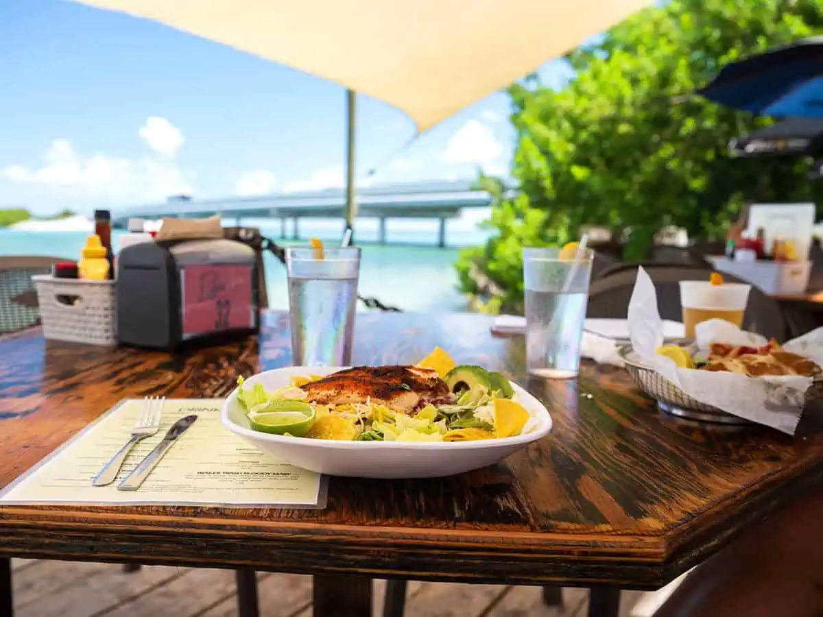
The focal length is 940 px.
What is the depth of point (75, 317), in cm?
127.8
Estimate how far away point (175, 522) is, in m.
0.695
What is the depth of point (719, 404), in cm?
91.6
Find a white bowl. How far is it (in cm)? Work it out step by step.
Position in the image: (378, 450)
Opposite edges: (221, 420), (544, 435)
Size in the image = √((544 − 221)² + (435 − 420)²) = 323 px
Actual size ≈ 25.3 cm
Distance from the camera = focal length × actual size ÷ size in the image = 940 × 25.3 ÷ 323 = 73.6 cm
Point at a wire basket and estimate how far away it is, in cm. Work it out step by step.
Position in the image: (672, 393)
Opposite edges: (620, 354), (743, 424)
Size in the image = √((743 − 620)² + (424 − 354)²) = 142 px
Actual size ≈ 14.6 cm
Distance from the camera = focal length × actual size ÷ size in the image = 940 × 14.6 ÷ 142 = 96.6 cm
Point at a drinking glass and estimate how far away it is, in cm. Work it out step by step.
Position in the image: (554, 309)
Opposite edges: (552, 377), (555, 248)
Size in the image = √((555 − 552)² + (377 − 248)²) = 129 px
Actual size ≈ 15.3 cm
Distance from the camera = focal length × actual size ÷ size in the image = 940 × 15.3 ÷ 129 = 111.5 cm
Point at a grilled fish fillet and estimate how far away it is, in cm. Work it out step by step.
Position in the image: (379, 387)
Opposite edges: (302, 387), (447, 386)
Size in the image = √((447 − 302)² + (387 − 386)²) = 145 px
Actual size ≈ 12.9 cm
Distance from the camera = focal length × actual size ÷ size in the image = 940 × 12.9 ÷ 145 = 83.6 cm
